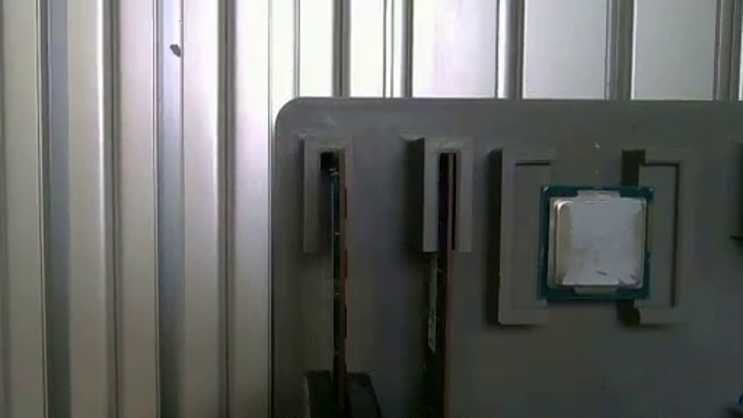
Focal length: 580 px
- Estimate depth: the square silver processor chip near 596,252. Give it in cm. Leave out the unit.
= 18.2
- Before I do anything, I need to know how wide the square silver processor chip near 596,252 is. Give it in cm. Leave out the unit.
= 3.1
